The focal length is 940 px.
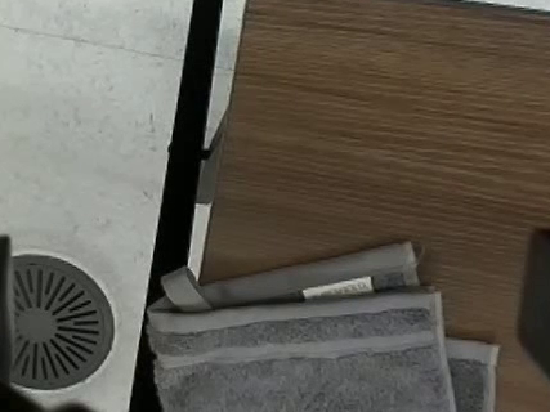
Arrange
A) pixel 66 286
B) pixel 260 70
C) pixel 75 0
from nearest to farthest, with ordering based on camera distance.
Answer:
pixel 260 70 → pixel 75 0 → pixel 66 286

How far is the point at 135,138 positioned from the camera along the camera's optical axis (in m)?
1.32

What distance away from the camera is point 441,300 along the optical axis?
1.897ft

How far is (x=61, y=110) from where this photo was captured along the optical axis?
1.30 m

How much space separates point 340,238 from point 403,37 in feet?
0.41

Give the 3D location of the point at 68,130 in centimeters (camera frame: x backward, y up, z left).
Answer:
(-131.2, 10.7, 29.2)

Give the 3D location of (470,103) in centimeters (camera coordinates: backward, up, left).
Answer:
(-55.5, 5.8, -10.7)

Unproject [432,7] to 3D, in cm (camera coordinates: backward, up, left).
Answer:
(-53.7, 11.0, -8.4)

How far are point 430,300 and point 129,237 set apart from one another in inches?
34.07

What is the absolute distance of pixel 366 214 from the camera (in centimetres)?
57.3

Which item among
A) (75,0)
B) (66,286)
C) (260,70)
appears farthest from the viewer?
(66,286)

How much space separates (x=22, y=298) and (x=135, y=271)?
184 millimetres

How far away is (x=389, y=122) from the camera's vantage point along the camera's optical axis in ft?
1.82

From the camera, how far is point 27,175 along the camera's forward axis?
52.66 inches

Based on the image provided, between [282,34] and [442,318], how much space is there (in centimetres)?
19.6

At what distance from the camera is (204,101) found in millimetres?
900

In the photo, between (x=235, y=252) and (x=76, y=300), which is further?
(x=76, y=300)

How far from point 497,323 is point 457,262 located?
1.81 inches

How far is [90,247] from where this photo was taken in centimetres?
138.7

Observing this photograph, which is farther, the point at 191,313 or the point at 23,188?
the point at 23,188

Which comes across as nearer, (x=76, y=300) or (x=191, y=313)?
(x=191, y=313)

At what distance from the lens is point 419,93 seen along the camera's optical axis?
551 mm

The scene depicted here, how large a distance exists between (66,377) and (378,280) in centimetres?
100.6
